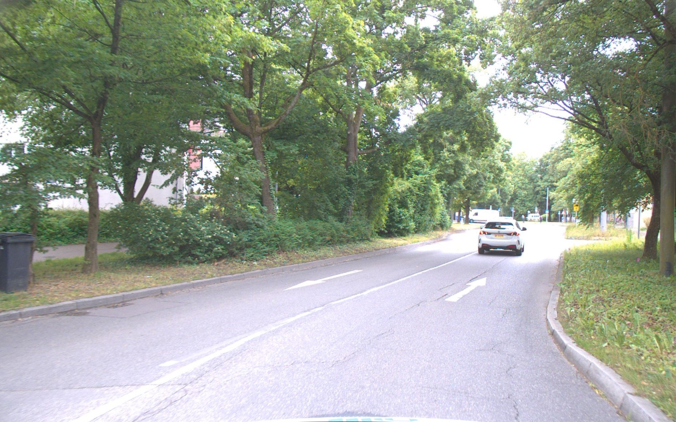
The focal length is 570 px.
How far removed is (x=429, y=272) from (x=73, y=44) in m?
9.97

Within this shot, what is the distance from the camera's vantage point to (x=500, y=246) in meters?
23.3

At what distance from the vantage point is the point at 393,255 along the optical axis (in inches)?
881

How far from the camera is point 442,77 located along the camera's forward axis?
24.3 m

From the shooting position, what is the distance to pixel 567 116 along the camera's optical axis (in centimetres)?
1959

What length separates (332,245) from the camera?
69.5ft

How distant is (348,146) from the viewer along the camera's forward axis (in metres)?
24.5

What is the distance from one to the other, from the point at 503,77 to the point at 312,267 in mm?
8621

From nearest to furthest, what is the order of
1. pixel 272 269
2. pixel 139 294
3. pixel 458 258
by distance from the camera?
pixel 139 294 < pixel 272 269 < pixel 458 258

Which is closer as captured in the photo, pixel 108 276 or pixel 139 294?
pixel 139 294

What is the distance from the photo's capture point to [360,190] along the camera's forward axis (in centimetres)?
2919

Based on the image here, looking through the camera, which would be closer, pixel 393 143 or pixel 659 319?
pixel 659 319

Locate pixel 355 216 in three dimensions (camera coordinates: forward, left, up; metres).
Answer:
(24.00, -0.52, -0.35)

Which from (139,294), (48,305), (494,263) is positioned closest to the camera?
(48,305)

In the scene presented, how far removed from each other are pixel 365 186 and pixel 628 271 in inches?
543

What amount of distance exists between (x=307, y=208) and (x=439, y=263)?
22.7 ft

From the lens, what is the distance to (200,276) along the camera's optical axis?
12.5 m

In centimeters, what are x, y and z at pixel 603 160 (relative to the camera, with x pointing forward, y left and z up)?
(2277, -1043, 178)

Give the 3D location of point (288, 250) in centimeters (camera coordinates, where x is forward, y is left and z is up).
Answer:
(1766, 170, -126)

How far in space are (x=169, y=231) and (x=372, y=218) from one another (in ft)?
47.2

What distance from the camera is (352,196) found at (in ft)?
79.2

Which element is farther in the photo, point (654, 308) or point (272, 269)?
point (272, 269)

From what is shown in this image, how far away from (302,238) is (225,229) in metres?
4.43
